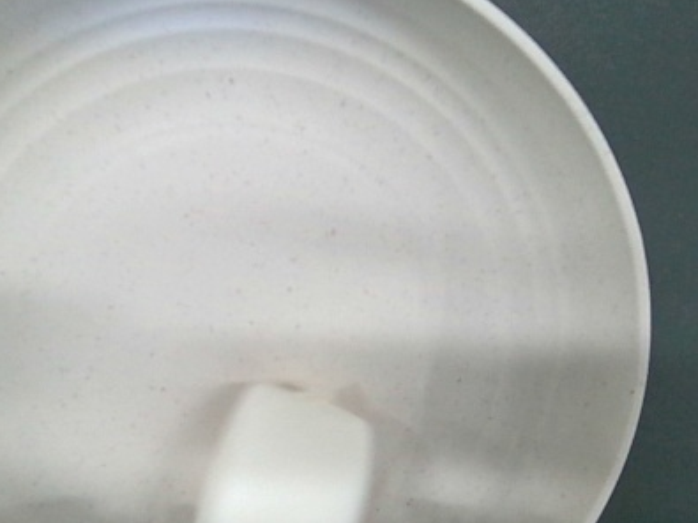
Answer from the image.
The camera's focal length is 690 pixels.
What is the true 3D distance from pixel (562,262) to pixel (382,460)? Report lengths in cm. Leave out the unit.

7.3

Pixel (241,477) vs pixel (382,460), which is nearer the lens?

pixel (241,477)

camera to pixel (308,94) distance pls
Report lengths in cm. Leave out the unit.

17.5

